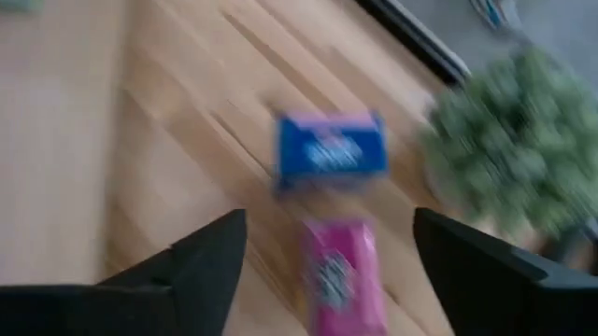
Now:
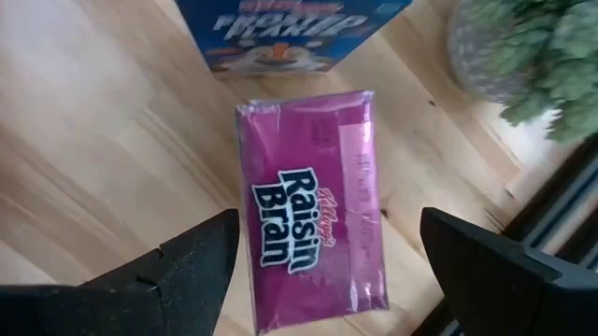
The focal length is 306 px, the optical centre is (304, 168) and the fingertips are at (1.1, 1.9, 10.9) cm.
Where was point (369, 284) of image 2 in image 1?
[376, 319]
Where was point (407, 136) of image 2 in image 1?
[403, 236]
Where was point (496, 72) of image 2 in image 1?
[451, 193]
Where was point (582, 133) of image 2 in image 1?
[519, 229]
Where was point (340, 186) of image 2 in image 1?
[357, 264]
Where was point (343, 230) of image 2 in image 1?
[359, 288]
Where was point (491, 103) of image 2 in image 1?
[453, 209]
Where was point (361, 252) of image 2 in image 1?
[369, 300]
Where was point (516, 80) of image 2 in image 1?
[462, 200]
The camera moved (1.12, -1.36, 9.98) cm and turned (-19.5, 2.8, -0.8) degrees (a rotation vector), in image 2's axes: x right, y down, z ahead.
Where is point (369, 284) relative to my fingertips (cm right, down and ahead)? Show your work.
Match in image 1: (376, 319)
Lens distortion: small
Corrected for the turn = (376, 319) rotated by (19.5, -2.8, 0.8) degrees = (353, 204)
Disparity in y = 204 - 284 = -80 px
Pixels from centre = 204 - 168 = 36 px
Depth = (focal length * move down - pixels from centre * move ahead) / disparity = (306 * (-1.36) - 36 * 9.98) / (-80) = (-416.16 - 359.28) / (-80) = -775.44 / (-80) = 9.7 cm
Right of the camera = (x - centre x) * depth / focal length = (369 - 304) * 9.7 / 306 = 2.1 cm
Down from the camera = (y - centre y) * depth / focal length = (284 - 168) * 9.7 / 306 = 3.7 cm
From the fingertips = (right, down, depth) - fingertips = (2.1, 3.7, 9.7) - (1.1, 1.9, 10.9) = (1.0, 1.8, -1.2) cm
If I closed now, would that point be between the fingertips? maybe
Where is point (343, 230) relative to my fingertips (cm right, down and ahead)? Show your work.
Match in image 1: (359, 288)
Lens distortion: small
Corrected for the turn = (359, 288) rotated by (19.5, -2.8, 0.8) degrees = (339, 178)
Disparity in y = 178 - 230 = -52 px
Pixels from centre = 178 - 168 = 10 px
Depth = (focal length * move down - pixels from centre * move ahead) / disparity = (306 * (-1.36) - 10 * 9.98) / (-52) = (-416.16 - 99.8) / (-52) = -515.96 / (-52) = 9.9 cm
Right of the camera = (x - centre x) * depth / focal length = (343 - 304) * 9.9 / 306 = 1.3 cm
Down from the camera = (y - centre y) * depth / focal length = (230 - 168) * 9.9 / 306 = 2.0 cm
From the fingertips = (right, down, depth) - fingertips = (1.3, 2.0, 9.9) - (1.1, 1.9, 10.9) = (0.2, 0.1, -1.0) cm
If I closed now, would that point be between the fingertips? yes
